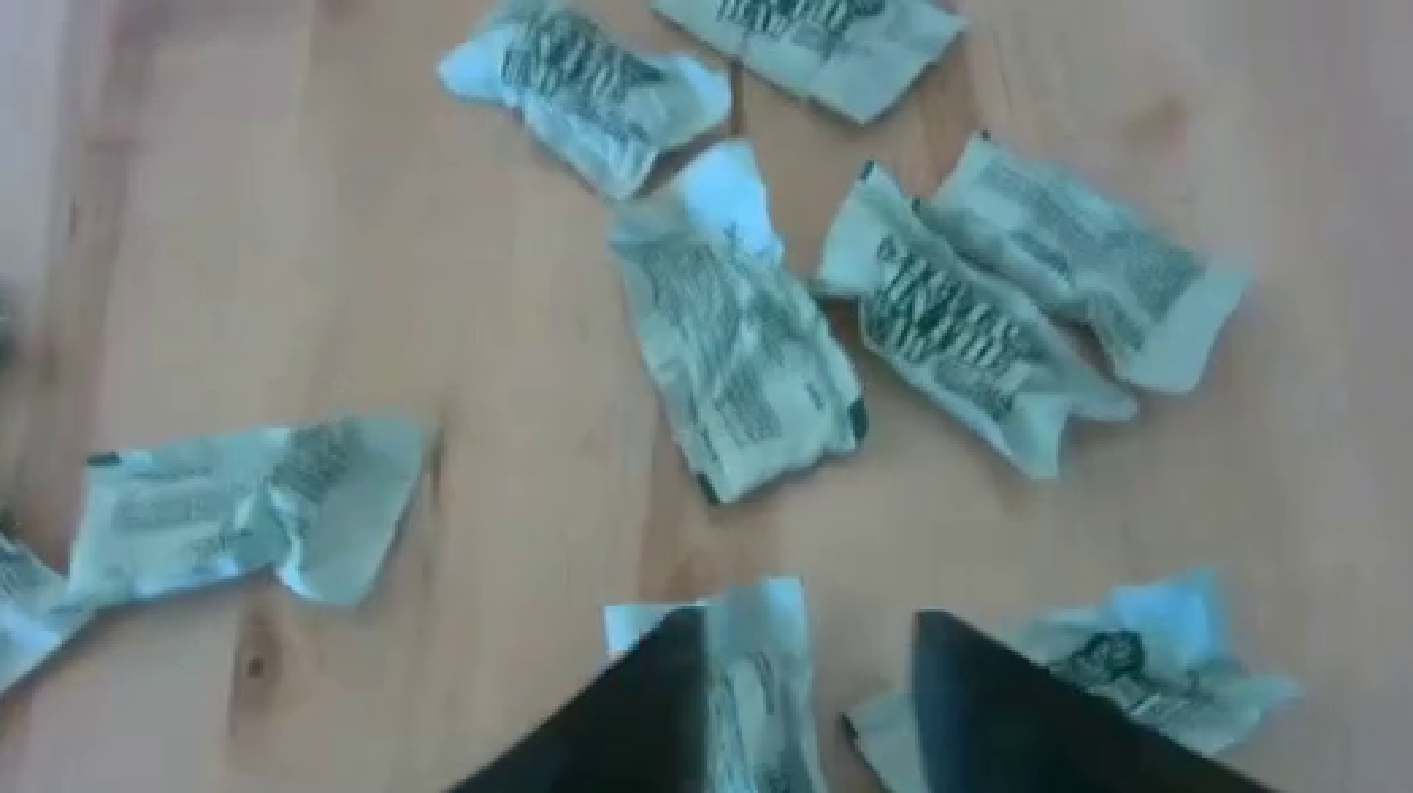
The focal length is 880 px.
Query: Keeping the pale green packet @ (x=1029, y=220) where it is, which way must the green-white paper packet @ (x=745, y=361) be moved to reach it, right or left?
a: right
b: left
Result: a
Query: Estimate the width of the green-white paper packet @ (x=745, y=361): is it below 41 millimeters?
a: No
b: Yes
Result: b
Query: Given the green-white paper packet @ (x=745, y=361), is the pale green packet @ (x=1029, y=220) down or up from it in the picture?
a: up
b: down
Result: a
